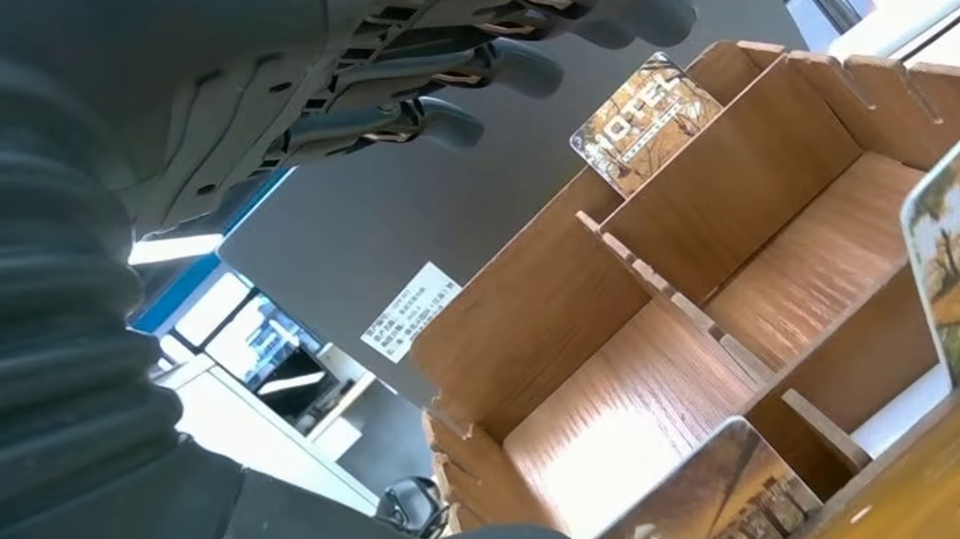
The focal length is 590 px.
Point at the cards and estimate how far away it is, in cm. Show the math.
Location: (645, 125)
Edge pixels: (597, 171), (689, 79)
Size in the image = √((689 - 597)² + (171 - 79)²) = 130 px
Physical size ≈ 5.2 cm
Depth = focal length · physical size / size in the image = 590 · 5.2 / 130 = 23.6 cm
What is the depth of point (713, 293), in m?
0.230
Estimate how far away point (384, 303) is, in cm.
35.4
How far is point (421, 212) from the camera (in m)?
0.344
